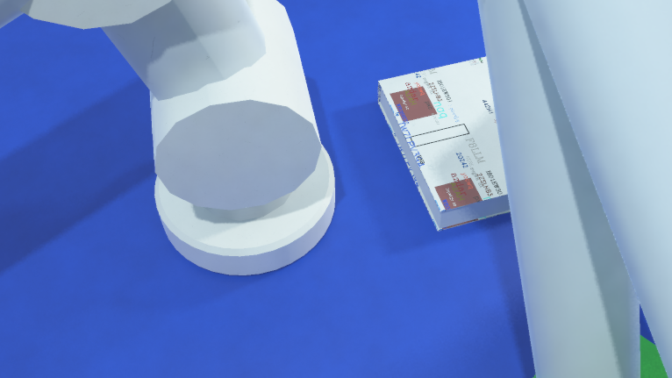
> Compute the depth of pixel x=173, y=199 in camera coordinates. Answer in a sentence.
The depth at pixel x=173, y=199 is 60.0 cm.
> Depth estimate for pixel x=478, y=33, please. Answer in a sentence.
Looking through the camera, pixel x=478, y=33 is about 76.2 cm away.
> Say how far pixel x=478, y=33 is from pixel x=536, y=0. Answer in a sentence.
The direct distance between pixel x=478, y=33 and pixel x=536, y=0 works out to 54.5 cm.
> Please give distance of pixel x=519, y=254 from pixel x=173, y=199. Answer in a sentence.
Pixel x=519, y=254 and pixel x=173, y=199 sit about 33.0 cm from each other.
> How far back from the lens is pixel x=525, y=371? Answer in a sentence.
In camera coordinates, pixel x=525, y=371 has a depth of 54.5 cm.
> camera to pixel x=62, y=15 distance pls
Answer in a sentence.
Measured from the camera, pixel x=62, y=15 is 39.2 cm away.
